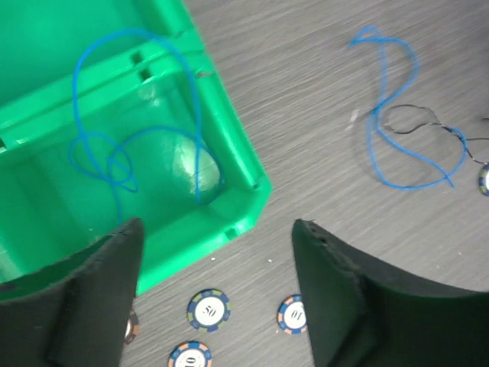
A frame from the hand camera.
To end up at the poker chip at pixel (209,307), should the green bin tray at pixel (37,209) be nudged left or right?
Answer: Right
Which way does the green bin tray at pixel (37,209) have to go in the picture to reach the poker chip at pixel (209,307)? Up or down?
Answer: Down
